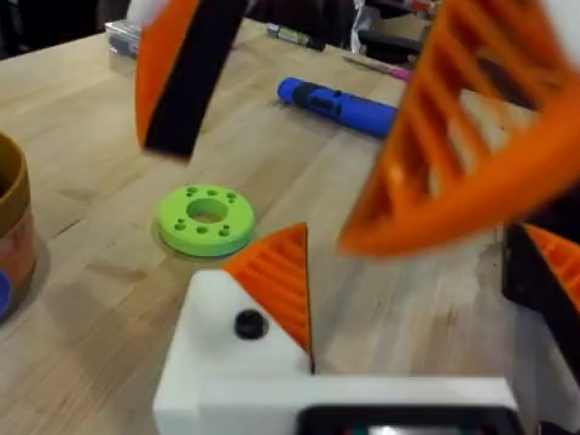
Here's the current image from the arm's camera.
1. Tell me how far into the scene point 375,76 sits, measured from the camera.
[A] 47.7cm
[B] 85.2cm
[B] 85.2cm
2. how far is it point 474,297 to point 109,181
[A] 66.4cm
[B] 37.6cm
[B] 37.6cm
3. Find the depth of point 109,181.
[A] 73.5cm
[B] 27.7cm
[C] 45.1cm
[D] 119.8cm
[C] 45.1cm
